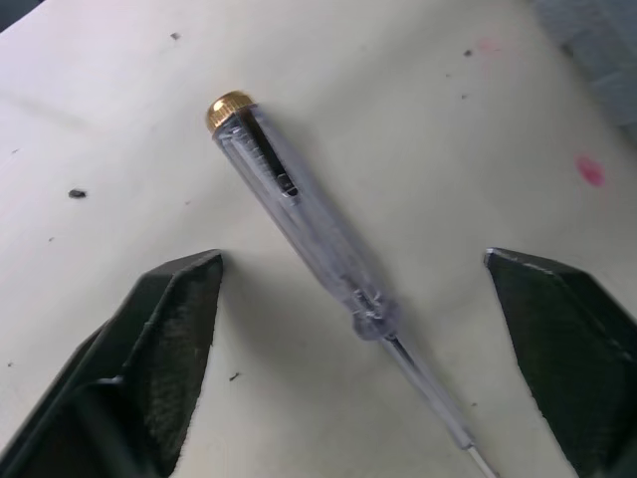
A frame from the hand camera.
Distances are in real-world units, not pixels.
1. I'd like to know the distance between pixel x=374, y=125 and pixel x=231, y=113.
3.7 cm.
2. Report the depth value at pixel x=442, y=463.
10.0 cm.
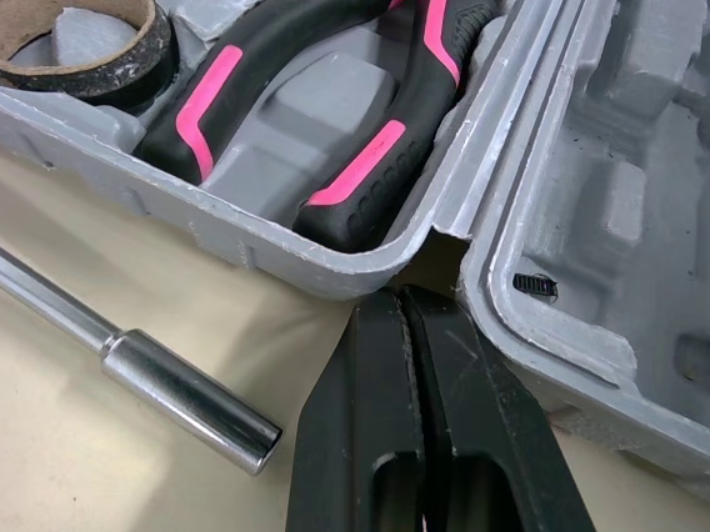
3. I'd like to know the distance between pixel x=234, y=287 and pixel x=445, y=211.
4.5 cm.
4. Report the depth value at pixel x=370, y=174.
9.2 cm.
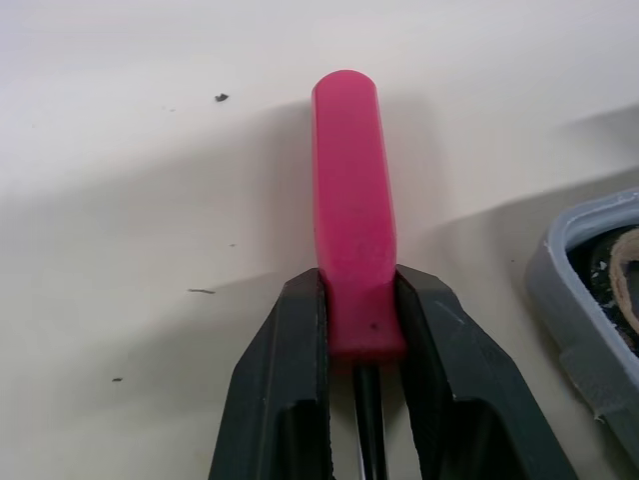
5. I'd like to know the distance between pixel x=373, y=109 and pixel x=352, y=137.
1.3 cm.
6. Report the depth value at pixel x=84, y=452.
8.8 cm.
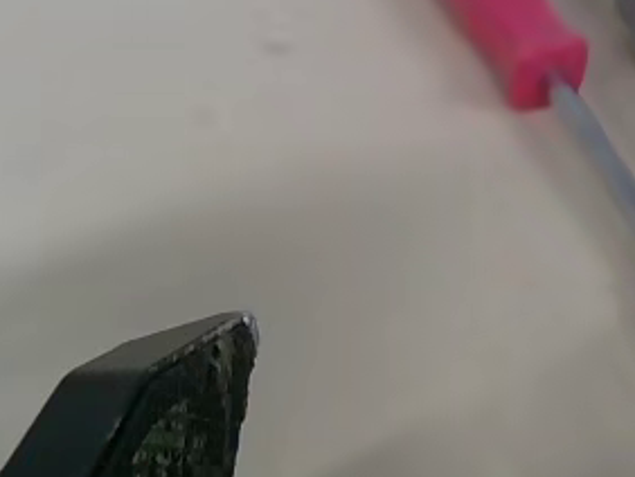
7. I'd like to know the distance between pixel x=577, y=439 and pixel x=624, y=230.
4.6 cm.
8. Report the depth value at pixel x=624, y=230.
16.3 cm.
